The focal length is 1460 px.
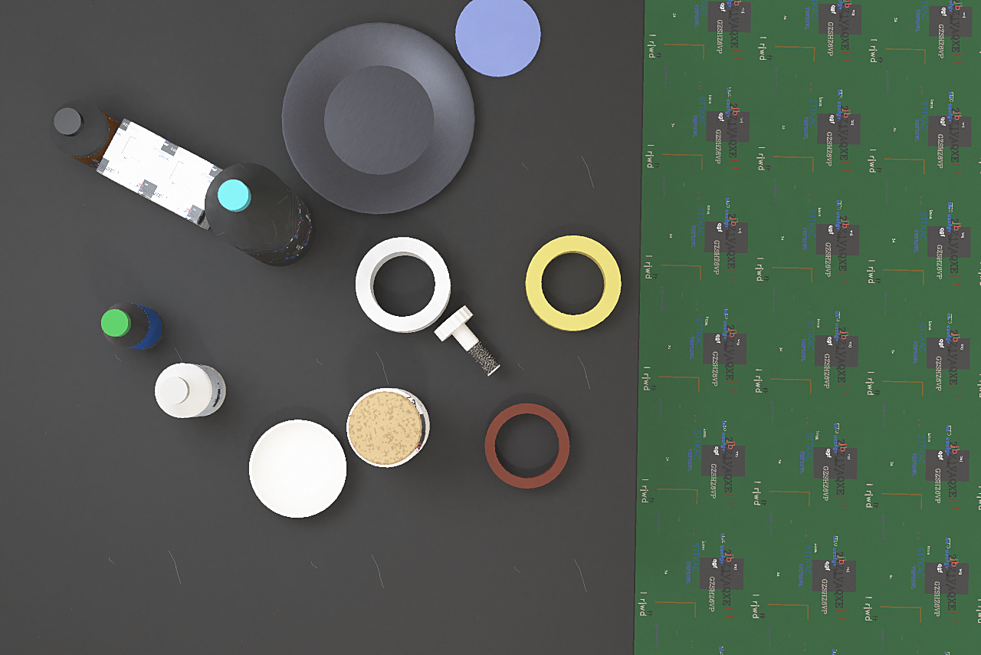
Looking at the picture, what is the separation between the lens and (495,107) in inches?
68.81

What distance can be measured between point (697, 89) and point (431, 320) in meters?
1.19

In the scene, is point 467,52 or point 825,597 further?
point 825,597

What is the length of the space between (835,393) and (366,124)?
4.155ft

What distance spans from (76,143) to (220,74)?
204 millimetres

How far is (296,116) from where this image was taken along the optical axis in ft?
5.69

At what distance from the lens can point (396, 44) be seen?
173.9 cm

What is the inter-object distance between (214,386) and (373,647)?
362mm

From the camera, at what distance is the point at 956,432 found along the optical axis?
266.8 cm

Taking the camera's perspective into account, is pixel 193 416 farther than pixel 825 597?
No

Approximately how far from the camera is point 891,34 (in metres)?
2.70

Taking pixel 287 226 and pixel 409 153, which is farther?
pixel 409 153

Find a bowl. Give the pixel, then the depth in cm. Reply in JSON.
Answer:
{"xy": [297, 469], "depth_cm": 172.5}

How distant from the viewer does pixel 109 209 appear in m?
1.74

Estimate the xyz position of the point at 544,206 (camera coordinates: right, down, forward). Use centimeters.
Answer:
(6.5, -14.4, 174.2)

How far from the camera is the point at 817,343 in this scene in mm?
2676

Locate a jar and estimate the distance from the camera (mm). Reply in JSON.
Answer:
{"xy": [388, 426], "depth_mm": 1602}

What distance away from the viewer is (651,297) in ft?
8.79

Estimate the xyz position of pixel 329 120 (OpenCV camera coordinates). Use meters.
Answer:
(-0.192, -0.248, 1.743)
